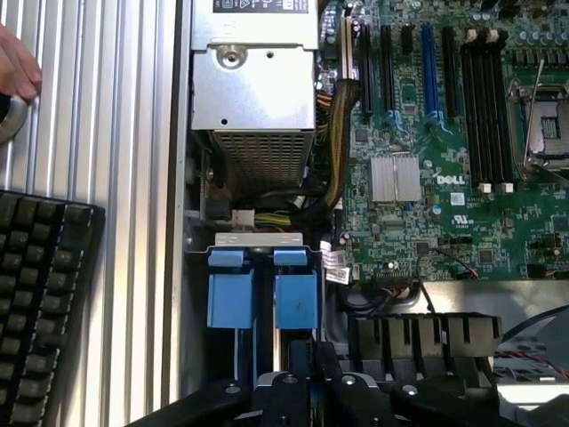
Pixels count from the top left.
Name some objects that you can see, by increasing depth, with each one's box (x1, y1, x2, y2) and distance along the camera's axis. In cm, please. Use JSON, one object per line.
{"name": "silver power supply", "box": [191, 0, 318, 195], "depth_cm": 17.9}
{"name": "silver heat sink", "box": [213, 132, 313, 193], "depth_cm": 22.9}
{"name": "black keyboard", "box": [0, 190, 104, 426], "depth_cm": 30.0}
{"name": "silver heat sink", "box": [370, 155, 421, 203], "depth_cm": 31.4}
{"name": "green motherboard", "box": [341, 0, 569, 280], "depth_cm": 31.8}

